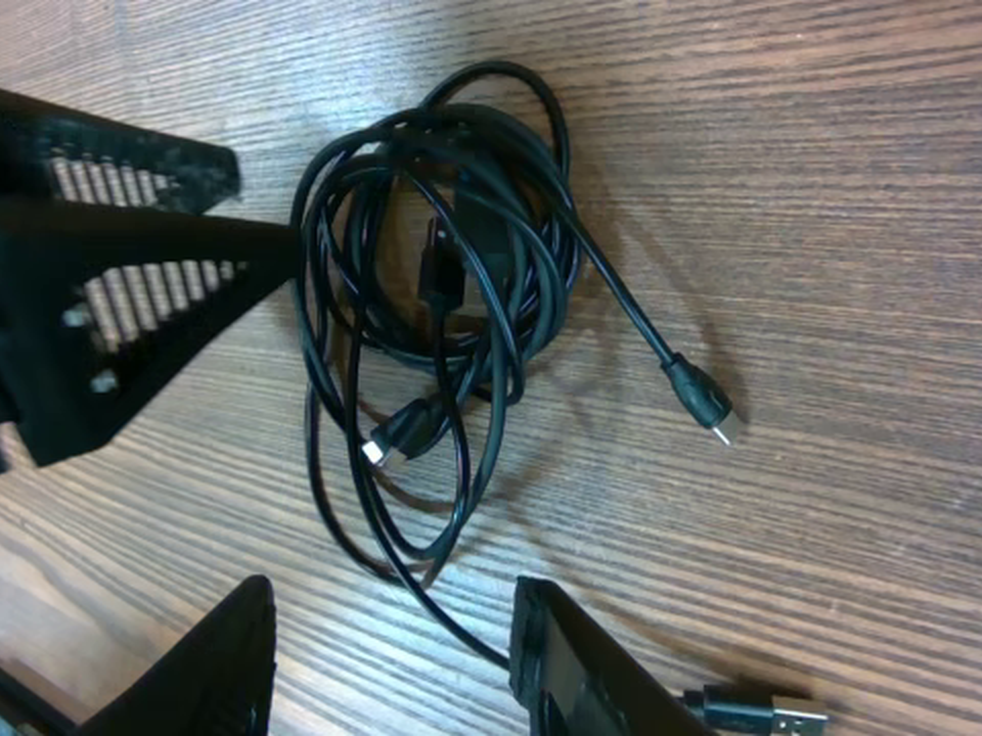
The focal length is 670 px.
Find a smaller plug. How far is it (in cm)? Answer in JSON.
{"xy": [698, 389], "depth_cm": 17.3}
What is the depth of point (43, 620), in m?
0.440
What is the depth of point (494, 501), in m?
0.223
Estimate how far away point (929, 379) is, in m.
0.151
